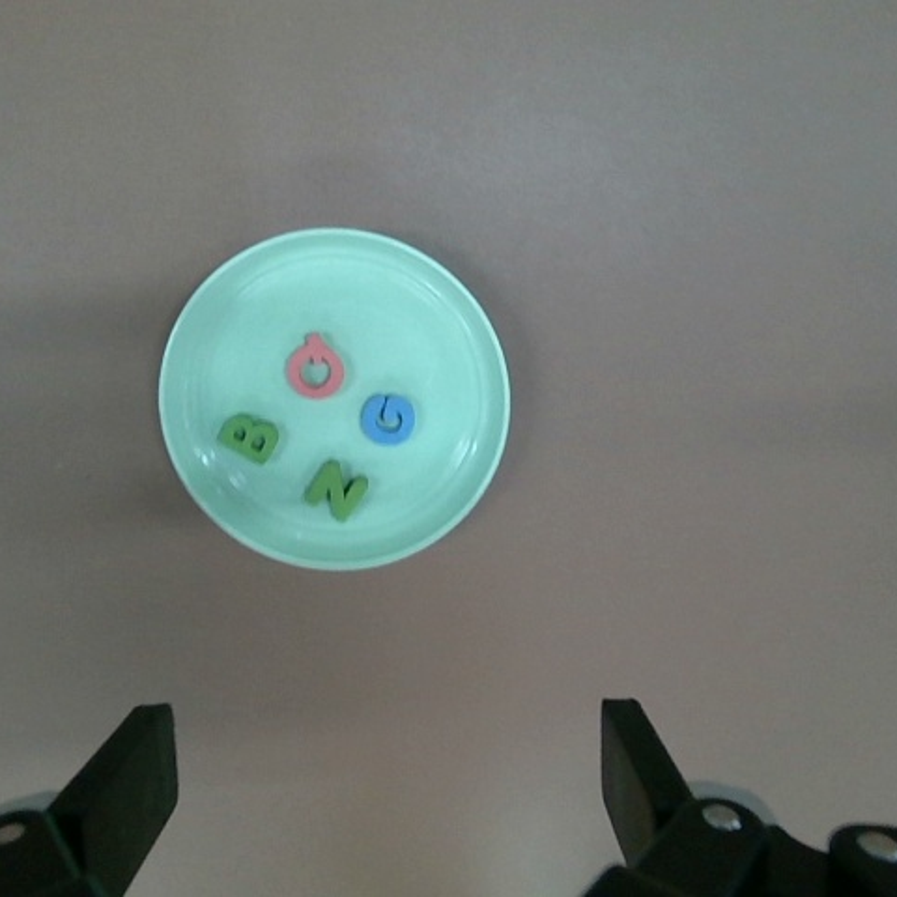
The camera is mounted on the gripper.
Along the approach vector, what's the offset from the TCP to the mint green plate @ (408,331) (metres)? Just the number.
0.272
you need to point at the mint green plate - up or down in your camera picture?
up
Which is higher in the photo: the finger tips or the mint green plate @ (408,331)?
the mint green plate @ (408,331)
